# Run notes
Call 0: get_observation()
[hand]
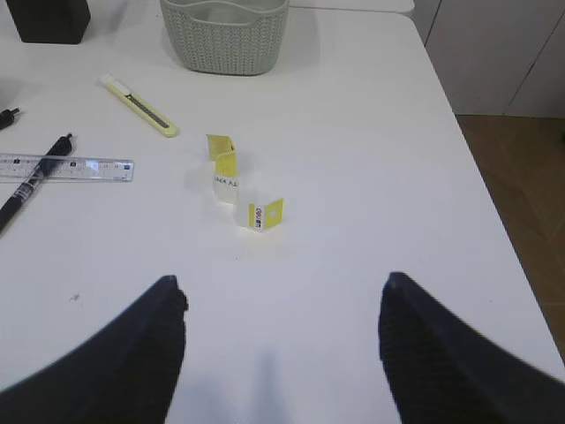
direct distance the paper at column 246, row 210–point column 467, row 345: 32 centimetres
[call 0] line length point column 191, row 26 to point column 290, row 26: 19 centimetres
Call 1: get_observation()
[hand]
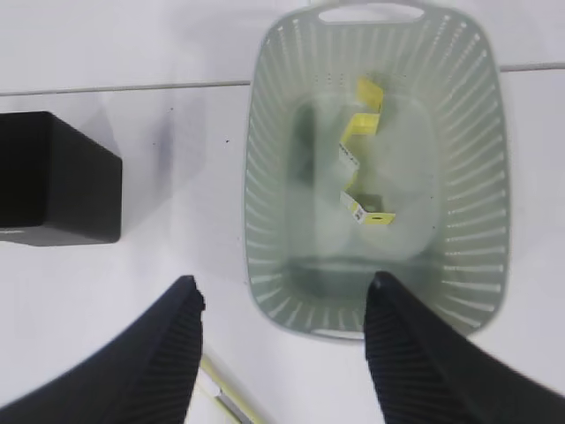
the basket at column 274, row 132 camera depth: 34 centimetres
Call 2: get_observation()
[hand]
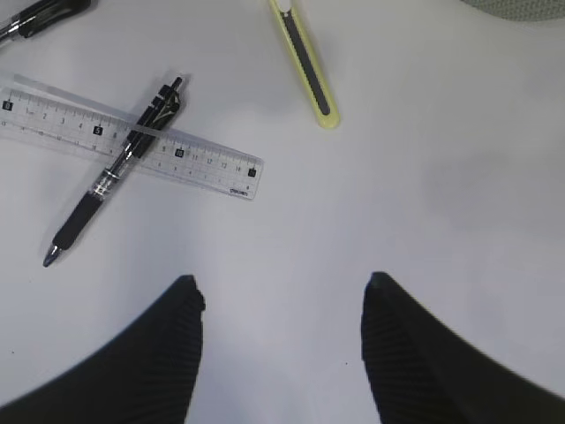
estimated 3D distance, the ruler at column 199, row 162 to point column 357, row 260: 13 centimetres
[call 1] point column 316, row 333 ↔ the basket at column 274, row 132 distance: 16 centimetres
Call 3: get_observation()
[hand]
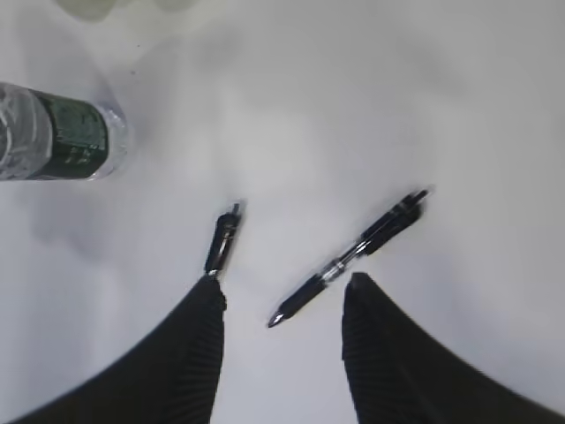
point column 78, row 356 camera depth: 37 centimetres
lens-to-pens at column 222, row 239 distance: 32 centimetres
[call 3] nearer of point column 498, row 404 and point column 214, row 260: point column 498, row 404
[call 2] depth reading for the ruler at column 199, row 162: 29 centimetres
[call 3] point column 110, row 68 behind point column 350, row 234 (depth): 5 centimetres
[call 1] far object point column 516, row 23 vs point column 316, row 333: point column 516, row 23
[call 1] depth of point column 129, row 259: 35 centimetres
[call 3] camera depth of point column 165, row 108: 34 centimetres
